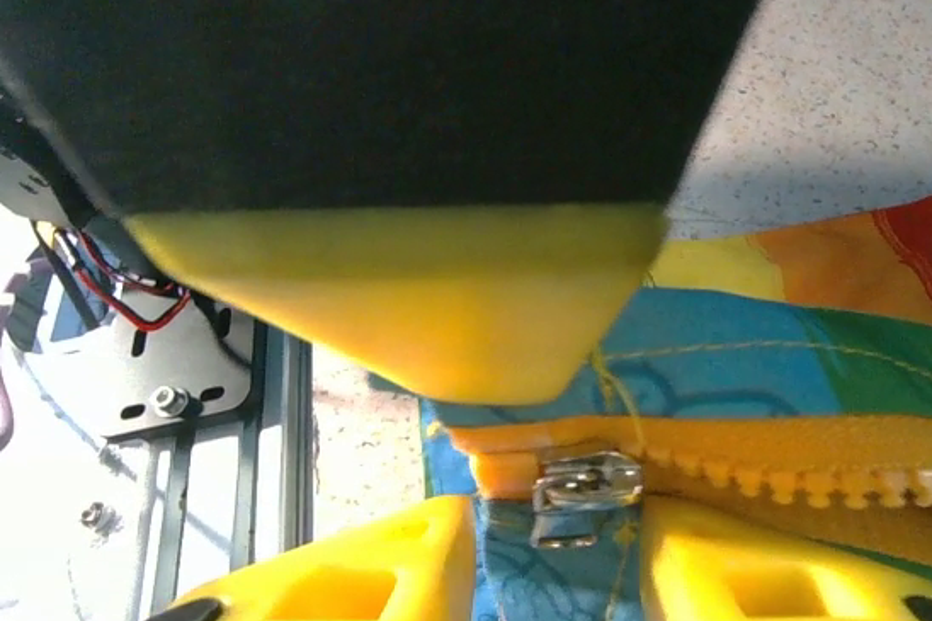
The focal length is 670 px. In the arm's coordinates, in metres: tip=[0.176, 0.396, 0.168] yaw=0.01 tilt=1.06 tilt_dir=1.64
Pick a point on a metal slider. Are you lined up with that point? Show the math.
Metal slider: at (585, 489)
Spot straight below the gripper: (556, 529)
Error right in the picture ≈ 0.005 m
Error up in the picture ≈ 0.000 m
Picture right, in the arm's axes = (cos(yaw), sin(yaw)) = (cos(0.01), sin(0.01)) = (1.000, 0.010)
Picture up, in the arm's axes = (-sin(yaw), cos(yaw)) = (-0.010, 1.000)
Move = error right × picture right + error up × picture up = 0.005 × (1.000, 0.010) + 0.000 × (-0.010, 1.000) = (0.005, 0.000) m
New position = tip + move = (0.176, 0.396) + (0.005, 0.000) = (0.181, 0.396) m
Distance to move = √(0.005² + 0.000²) = 0.005 m
Lined up (within 0.02 m)? 0.005 < 0.02, so yes
